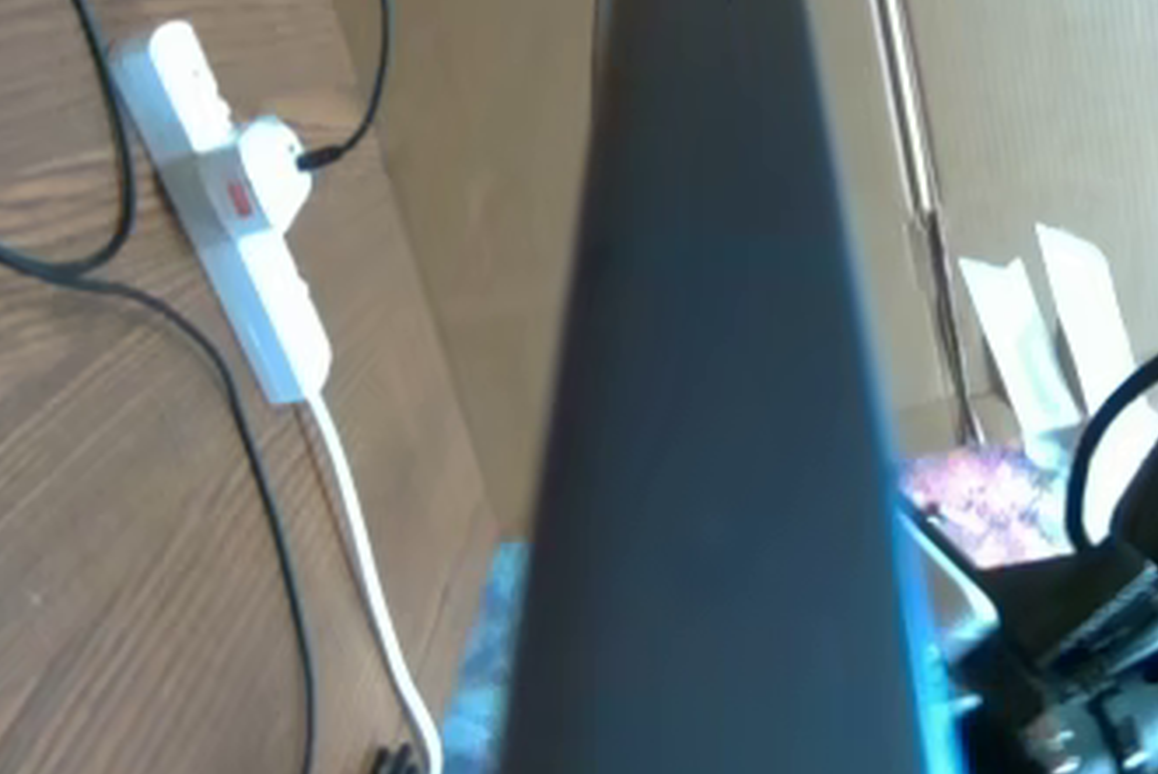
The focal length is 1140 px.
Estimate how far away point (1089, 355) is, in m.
1.014
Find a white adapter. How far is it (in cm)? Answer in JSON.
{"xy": [236, 183], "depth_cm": 55.0}
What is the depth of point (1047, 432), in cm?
104.0
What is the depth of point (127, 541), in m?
0.464
